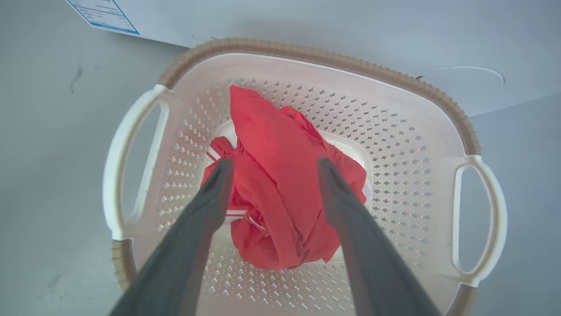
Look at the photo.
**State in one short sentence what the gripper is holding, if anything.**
The gripper doesn't appear to be holding anything.

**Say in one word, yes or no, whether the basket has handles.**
Yes

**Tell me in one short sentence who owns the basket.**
I can't tell from the photo who owns the basket.

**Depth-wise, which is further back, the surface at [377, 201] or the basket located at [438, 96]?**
The surface at [377, 201].

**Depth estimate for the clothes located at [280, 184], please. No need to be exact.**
Approx. 191 mm.

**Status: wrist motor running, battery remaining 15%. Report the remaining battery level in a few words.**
15% remaining

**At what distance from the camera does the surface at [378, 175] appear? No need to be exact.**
Approx. 325 mm.

